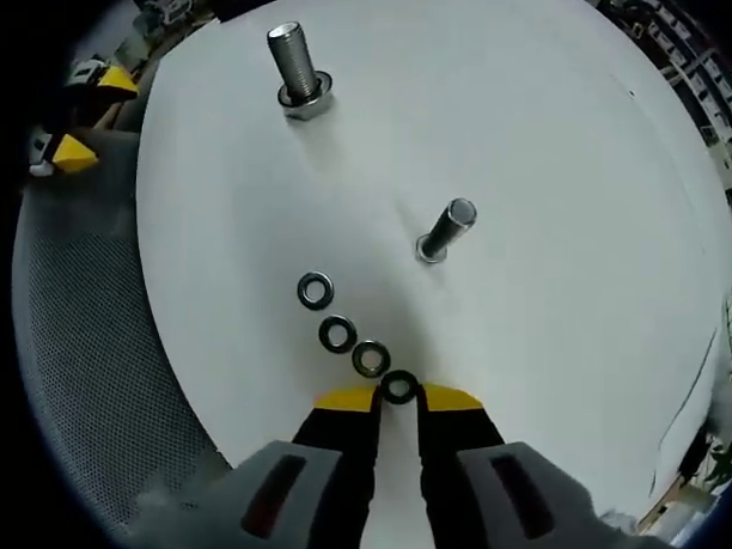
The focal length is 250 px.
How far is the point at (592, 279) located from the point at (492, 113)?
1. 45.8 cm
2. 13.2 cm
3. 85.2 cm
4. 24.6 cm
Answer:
2.
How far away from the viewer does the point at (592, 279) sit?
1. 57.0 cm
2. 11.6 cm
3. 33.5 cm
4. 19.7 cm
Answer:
2.
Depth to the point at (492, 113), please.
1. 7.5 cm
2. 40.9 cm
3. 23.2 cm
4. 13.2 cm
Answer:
4.
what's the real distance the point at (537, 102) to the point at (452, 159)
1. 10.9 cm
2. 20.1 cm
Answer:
1.
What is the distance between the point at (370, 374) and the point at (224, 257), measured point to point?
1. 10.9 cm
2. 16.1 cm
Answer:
1.
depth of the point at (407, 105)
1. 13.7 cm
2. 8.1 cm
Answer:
1.
